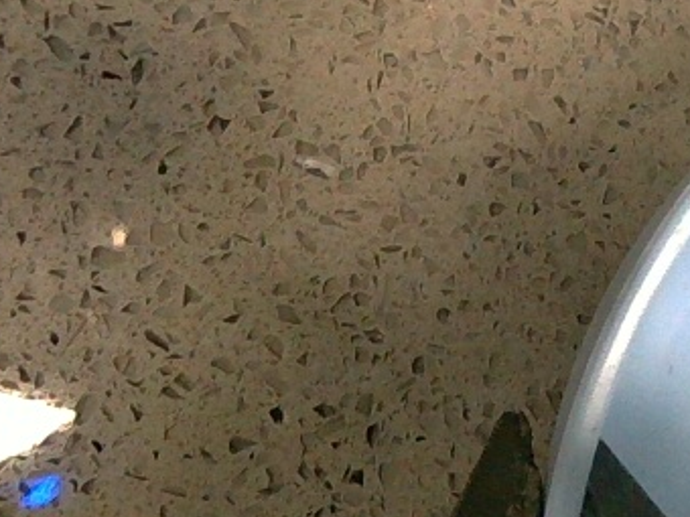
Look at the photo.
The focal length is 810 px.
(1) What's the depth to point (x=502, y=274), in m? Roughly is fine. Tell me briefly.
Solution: Seen from the camera, point (x=502, y=274) lies at a depth of 0.12 metres.
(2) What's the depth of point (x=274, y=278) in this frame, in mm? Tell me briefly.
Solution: Point (x=274, y=278) is at a depth of 111 millimetres.
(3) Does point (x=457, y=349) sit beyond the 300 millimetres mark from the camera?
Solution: no
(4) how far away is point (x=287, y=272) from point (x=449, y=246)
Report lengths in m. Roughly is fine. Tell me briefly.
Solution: A straight line from point (x=449, y=246) to point (x=287, y=272) would be 0.02 metres long.
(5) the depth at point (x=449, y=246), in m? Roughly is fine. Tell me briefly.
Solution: The estimated depth of point (x=449, y=246) from the camera is 0.12 metres.
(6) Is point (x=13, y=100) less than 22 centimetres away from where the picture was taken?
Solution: yes
